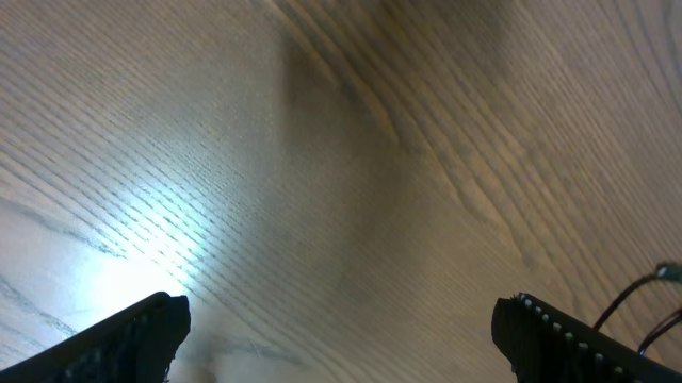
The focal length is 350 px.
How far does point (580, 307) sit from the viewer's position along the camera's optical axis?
0.337m

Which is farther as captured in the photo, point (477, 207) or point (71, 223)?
point (477, 207)

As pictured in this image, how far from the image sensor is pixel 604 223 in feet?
1.053

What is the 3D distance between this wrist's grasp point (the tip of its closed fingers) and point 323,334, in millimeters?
202

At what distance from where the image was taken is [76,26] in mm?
200

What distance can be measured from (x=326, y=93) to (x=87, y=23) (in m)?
0.146

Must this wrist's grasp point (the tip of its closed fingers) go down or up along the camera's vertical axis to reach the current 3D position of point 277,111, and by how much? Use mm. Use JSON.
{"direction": "up", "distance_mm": 89}

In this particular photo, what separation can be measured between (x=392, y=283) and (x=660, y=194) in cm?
27.7

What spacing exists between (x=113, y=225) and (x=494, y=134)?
28.5 cm

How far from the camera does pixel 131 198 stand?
0.226m

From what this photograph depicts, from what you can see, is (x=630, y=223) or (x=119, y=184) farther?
(x=630, y=223)

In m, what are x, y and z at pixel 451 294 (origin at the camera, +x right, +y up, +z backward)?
(0.093, -0.088, -0.299)

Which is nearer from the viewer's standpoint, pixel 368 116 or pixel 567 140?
pixel 368 116

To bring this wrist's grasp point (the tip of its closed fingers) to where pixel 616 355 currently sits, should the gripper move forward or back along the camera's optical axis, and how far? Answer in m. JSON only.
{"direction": "back", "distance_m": 0.033}

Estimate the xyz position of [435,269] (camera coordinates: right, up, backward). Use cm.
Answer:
(7.7, -6.5, -29.0)

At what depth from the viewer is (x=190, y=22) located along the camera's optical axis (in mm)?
212

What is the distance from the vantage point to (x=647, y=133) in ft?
1.013

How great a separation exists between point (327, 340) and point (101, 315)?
0.542ft

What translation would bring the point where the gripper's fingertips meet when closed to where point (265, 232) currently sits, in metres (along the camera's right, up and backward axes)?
(-0.055, 0.004, -0.156)

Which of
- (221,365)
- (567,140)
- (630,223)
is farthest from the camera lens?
(630,223)

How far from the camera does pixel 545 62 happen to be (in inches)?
10.67

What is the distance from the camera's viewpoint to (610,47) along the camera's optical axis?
0.281 metres

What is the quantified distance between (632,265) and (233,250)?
0.379m

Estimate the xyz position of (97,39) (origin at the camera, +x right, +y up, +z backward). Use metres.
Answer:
(-0.146, 0.090, -0.203)

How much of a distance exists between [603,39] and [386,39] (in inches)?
7.34

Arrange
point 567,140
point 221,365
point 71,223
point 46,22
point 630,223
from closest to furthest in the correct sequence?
point 46,22, point 71,223, point 221,365, point 567,140, point 630,223

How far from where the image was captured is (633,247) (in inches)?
13.21
